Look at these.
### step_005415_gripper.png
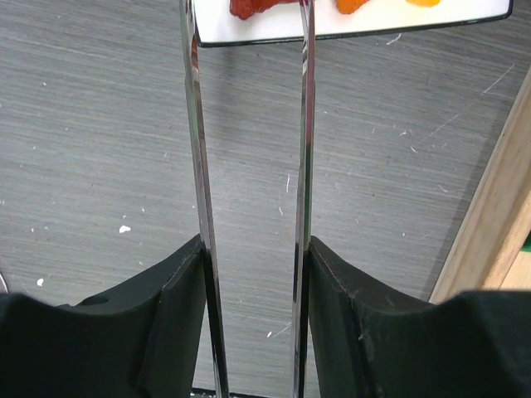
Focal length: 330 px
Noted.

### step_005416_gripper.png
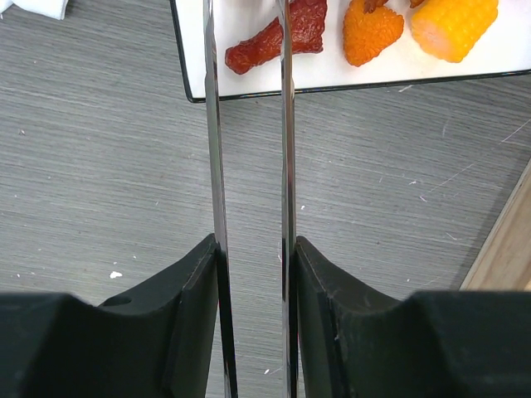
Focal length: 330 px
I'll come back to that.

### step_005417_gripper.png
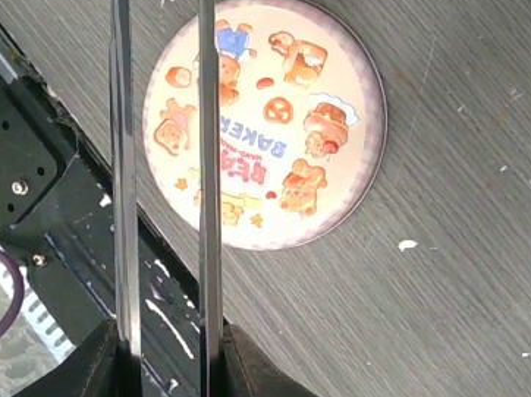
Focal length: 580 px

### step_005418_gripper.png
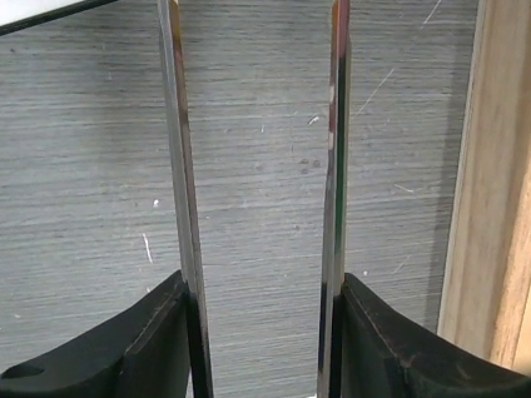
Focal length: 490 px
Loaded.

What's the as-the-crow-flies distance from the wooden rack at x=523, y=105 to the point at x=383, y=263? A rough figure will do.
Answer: 11 centimeters
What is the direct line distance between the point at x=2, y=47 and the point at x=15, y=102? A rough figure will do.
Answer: About 2 centimeters apart.
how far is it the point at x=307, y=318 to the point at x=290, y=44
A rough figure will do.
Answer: Just about 15 centimeters.
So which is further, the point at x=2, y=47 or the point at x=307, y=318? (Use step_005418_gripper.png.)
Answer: the point at x=307, y=318
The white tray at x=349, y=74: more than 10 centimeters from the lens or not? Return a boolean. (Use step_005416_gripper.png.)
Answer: True
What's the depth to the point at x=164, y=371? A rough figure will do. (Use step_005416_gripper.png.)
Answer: I'd say 7 centimeters.
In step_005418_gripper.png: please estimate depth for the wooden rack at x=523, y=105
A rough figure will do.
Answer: 22 centimeters, roughly.
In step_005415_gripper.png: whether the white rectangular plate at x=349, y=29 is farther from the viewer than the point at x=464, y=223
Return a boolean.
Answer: False
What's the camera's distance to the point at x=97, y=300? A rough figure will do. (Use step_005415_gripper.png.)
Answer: Roughly 7 centimeters from the viewpoint.
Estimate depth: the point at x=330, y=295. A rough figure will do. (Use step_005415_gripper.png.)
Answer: Maybe 9 centimeters.
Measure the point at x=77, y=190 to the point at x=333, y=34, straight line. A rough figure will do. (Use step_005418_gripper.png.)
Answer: Approximately 14 centimeters.
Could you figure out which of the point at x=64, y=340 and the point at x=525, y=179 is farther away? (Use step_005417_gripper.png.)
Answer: The point at x=64, y=340 is further.
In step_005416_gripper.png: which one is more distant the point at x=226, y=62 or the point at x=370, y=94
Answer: the point at x=370, y=94
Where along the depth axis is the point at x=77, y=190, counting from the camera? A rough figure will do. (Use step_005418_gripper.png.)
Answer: The camera is 23 centimeters from the point at x=77, y=190.
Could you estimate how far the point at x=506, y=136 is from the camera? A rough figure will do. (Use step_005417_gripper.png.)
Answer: Roughly 29 centimeters.
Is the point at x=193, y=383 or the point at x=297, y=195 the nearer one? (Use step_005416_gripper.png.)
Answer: I'd say the point at x=193, y=383.
